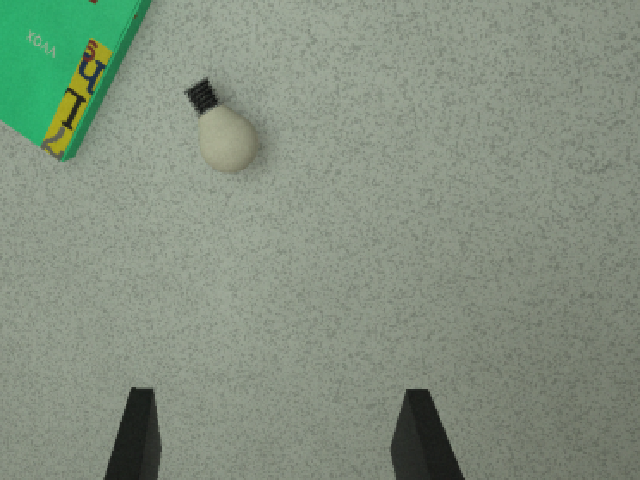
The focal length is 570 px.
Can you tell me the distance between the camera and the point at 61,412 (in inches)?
11.94

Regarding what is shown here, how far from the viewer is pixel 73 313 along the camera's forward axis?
28.0 centimetres

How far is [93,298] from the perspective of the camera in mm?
275

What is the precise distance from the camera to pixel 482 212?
0.24 m

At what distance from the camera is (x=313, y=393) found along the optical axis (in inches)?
10.88

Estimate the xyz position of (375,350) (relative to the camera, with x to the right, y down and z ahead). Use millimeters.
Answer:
(24, 49, 264)

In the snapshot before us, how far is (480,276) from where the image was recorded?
24.6 centimetres

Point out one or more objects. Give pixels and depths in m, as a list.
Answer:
- bulb (222, 131): 0.215 m

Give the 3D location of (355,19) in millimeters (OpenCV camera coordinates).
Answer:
(13, -83, 217)

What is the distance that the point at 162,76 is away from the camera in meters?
0.23

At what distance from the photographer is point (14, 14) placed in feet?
0.72
